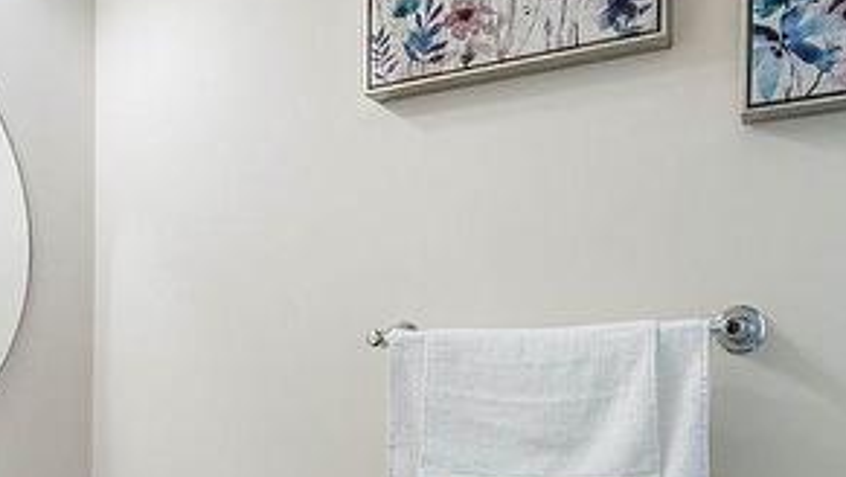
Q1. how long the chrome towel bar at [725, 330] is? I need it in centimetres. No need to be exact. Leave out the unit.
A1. 43

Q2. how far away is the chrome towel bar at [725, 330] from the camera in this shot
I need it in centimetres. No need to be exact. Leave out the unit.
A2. 102

